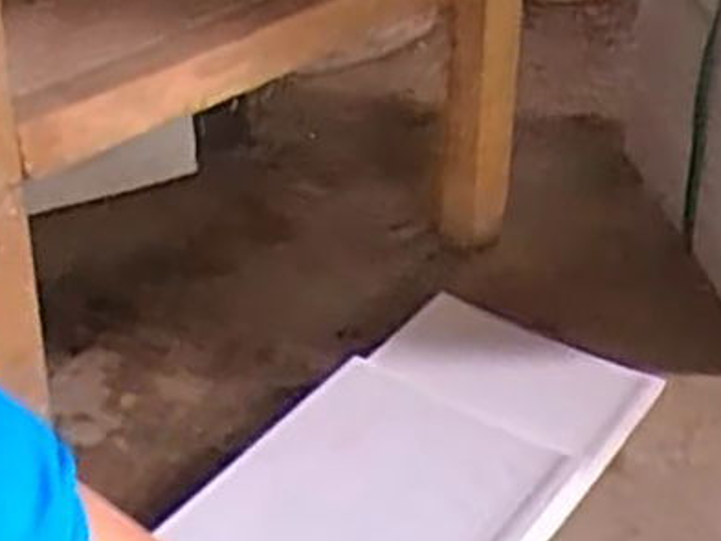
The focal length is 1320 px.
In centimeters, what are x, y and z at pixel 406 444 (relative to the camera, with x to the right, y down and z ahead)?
(2.8, 10.6, 82.1)

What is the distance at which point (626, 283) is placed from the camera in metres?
0.93

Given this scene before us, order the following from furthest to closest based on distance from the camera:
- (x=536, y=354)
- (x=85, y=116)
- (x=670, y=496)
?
(x=536, y=354) > (x=670, y=496) > (x=85, y=116)

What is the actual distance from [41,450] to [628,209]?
727mm

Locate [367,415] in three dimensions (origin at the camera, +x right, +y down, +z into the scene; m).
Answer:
(0.004, 0.090, 0.838)

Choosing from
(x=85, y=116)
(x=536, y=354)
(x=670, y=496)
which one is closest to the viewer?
(x=85, y=116)

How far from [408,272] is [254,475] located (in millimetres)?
249

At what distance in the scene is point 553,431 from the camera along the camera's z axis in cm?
79.7

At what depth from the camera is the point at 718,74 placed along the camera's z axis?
2.875 ft

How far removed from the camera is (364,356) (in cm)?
84.9

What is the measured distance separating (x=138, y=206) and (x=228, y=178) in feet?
0.25

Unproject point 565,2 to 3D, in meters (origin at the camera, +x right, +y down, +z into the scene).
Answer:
(0.205, -0.268, 1.311)

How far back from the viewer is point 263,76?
28.81 inches

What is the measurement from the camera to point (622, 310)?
0.92 m

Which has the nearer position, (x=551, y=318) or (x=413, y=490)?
(x=413, y=490)

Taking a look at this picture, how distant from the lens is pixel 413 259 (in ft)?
3.34

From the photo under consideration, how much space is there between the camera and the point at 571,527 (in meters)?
0.77

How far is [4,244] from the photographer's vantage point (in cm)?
69.7

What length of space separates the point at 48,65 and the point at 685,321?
0.45 meters

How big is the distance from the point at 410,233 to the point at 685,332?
0.23 m

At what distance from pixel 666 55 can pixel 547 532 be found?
1.249 ft
